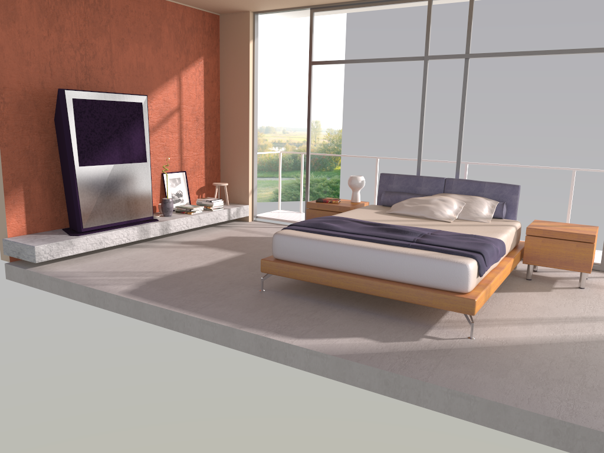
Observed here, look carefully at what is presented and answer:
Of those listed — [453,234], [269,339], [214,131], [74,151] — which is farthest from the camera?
[214,131]

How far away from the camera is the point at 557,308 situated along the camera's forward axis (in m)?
4.65

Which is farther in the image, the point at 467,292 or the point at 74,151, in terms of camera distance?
the point at 74,151

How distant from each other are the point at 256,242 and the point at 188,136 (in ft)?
6.80

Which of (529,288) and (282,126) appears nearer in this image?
(529,288)

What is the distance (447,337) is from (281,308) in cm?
138

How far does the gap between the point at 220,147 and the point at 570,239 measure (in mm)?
5268

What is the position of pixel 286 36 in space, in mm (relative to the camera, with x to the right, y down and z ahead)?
(-740, -9005, 24762)

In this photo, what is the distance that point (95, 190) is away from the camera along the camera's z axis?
5.95m

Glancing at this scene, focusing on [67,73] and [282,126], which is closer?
[67,73]

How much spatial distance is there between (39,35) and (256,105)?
127 inches

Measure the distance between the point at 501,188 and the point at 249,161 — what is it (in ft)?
12.6

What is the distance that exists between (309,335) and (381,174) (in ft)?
10.7

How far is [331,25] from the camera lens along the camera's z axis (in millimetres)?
25365

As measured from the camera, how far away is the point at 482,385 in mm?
3218

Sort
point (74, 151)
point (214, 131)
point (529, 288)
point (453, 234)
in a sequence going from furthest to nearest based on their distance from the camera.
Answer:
point (214, 131)
point (74, 151)
point (529, 288)
point (453, 234)

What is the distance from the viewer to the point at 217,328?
411 centimetres

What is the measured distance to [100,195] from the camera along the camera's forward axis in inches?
236

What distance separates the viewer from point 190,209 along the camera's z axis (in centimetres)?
729

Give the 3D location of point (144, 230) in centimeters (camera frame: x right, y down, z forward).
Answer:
(-195, 5, 648)

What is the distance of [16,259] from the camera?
18.8 ft

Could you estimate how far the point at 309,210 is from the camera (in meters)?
6.72

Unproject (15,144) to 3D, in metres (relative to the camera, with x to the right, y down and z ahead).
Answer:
(-3.05, -0.88, 5.56)
